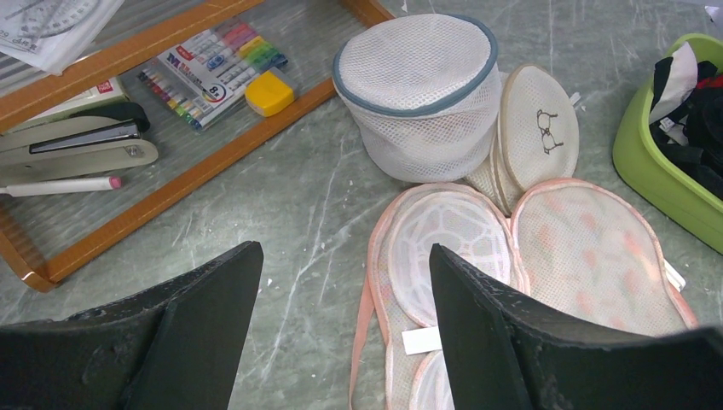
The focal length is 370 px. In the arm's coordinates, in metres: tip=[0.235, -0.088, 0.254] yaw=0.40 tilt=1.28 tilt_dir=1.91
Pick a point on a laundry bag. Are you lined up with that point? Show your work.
Laundry bag: at (418, 84)
Where the gripper would land, going straight down: (311, 315)
Offset right in the picture ≈ 0.085 m
Offset up in the picture ≈ 0.205 m
Picture right, in the arm's axes = (cos(yaw), sin(yaw)) = (cos(0.40), sin(0.40)) = (0.921, 0.389)
Picture up, in the arm's axes = (-sin(yaw), cos(yaw)) = (-0.389, 0.921)
Move = offset right × picture right + offset up × picture up = 0.085 × (0.921, 0.389) + 0.205 × (-0.389, 0.921) = (-0.001, 0.222) m
Goal = tip + move = (0.235, -0.088) + (-0.001, 0.222) = (0.234, 0.134) m
Length of the move = √((-0.001)² + 0.222²) = 0.222 m
Lined up (within 0.02 m)? 0.222 ≥ 0.02, so no
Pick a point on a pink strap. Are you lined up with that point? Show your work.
Pink strap: at (367, 302)
Where the gripper would land, going straight down: (311, 315)
Offset right in the picture ≈ 0.058 m
Offset up in the picture ≈ 0.014 m
Picture right, in the arm's axes = (cos(yaw), sin(yaw)) = (cos(0.40), sin(0.40)) = (0.921, 0.389)
Picture up, in the arm's axes = (-sin(yaw), cos(yaw)) = (-0.389, 0.921)
Move = offset right × picture right + offset up × picture up = 0.058 × (0.921, 0.389) + 0.014 × (-0.389, 0.921) = (0.048, 0.035) m
Goal = tip + move = (0.235, -0.088) + (0.048, 0.035) = (0.283, -0.053) m
Length of the move = √(0.048² + 0.035²) = 0.059 m
Lined up (within 0.02 m)? 0.059 ≥ 0.02, so no
